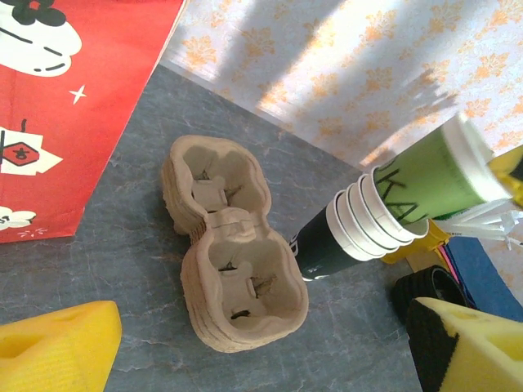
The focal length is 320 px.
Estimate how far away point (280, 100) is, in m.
0.587
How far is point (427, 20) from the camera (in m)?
0.486
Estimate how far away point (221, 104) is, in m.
0.530
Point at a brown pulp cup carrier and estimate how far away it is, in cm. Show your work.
Position in the image: (242, 282)
Edge pixels: (204, 137), (259, 345)
Size in the image = sqrt((259 - 204)^2 + (345 - 137)^2) = 215 px
Real size ≈ 21.2 cm
Distance from the camera = focal length * real size / size in the image = 320 * 21.2 / 215 = 31.6 cm
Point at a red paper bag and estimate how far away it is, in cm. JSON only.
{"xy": [78, 60], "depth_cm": 14.4}
